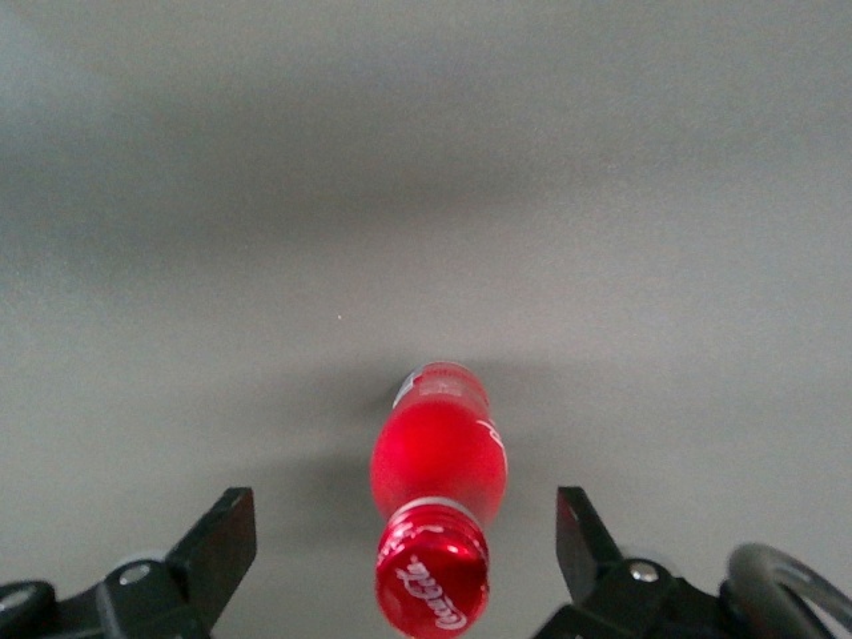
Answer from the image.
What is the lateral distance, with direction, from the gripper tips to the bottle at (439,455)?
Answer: It's 12 millimeters right.
